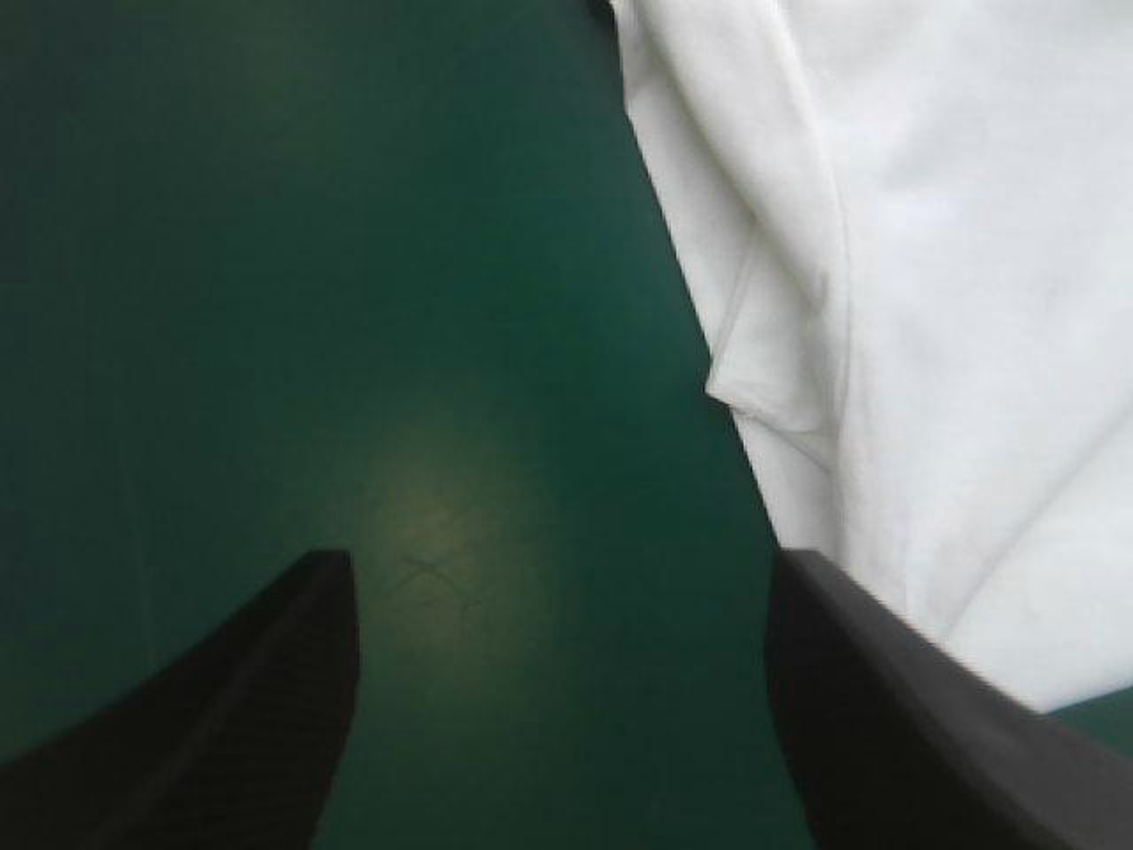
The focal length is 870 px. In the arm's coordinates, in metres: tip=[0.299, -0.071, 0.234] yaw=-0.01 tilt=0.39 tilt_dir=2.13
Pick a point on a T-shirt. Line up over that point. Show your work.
T-shirt: pixel (921, 266)
Spot straight below the gripper: (673, 463)
Offset right in the image: about 0.071 m
Offset up in the image: about 0.057 m
Image right, in the arm's axes = (cos(yaw), sin(yaw)) = (cos(-0.01), sin(-0.01)) = (1.000, -0.010)
Image up, in the arm's axes = (-sin(yaw), cos(yaw)) = (0.010, 1.000)
Move = offset right * image right + offset up * image up = 0.071 * (1.000, -0.010) + 0.057 * (0.010, 1.000) = (0.072, 0.056) m
New position = tip + move = (0.299, -0.071) + (0.072, 0.056) = (0.371, -0.015) m
Length of the move = sqrt(0.072^2 + 0.056^2) = 0.091 m
Lined up already (within 0.02 m)? 0.091 >= 0.02, so no
